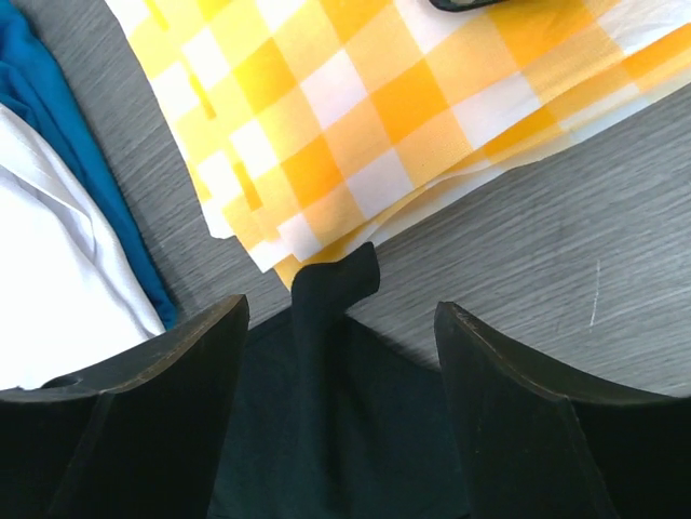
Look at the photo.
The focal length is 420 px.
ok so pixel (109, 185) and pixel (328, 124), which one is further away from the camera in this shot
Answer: pixel (109, 185)
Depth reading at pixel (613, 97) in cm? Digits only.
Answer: 14.5
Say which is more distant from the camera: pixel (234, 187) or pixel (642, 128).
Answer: pixel (234, 187)
